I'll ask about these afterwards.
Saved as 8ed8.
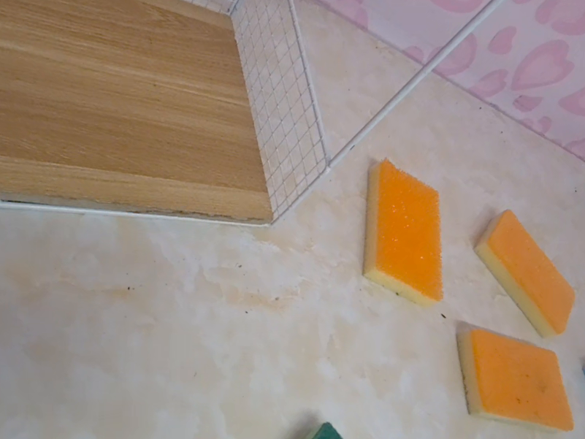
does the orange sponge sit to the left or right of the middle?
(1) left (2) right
(2)
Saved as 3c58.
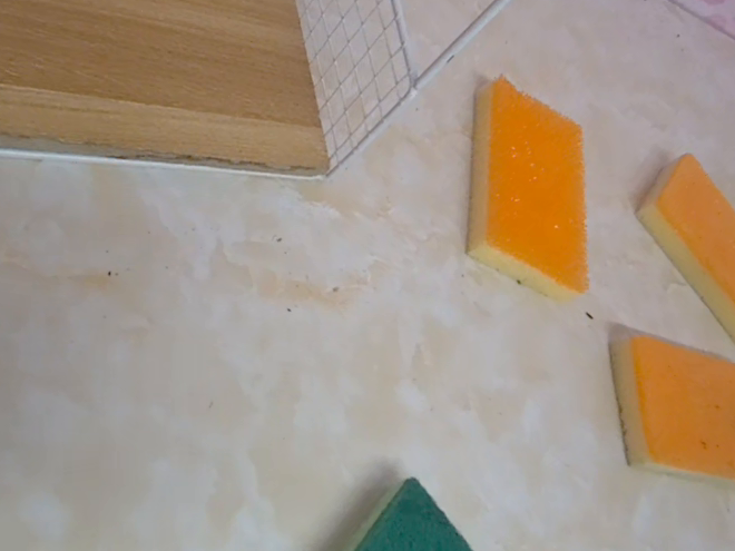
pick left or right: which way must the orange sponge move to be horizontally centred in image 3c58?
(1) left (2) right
(1)
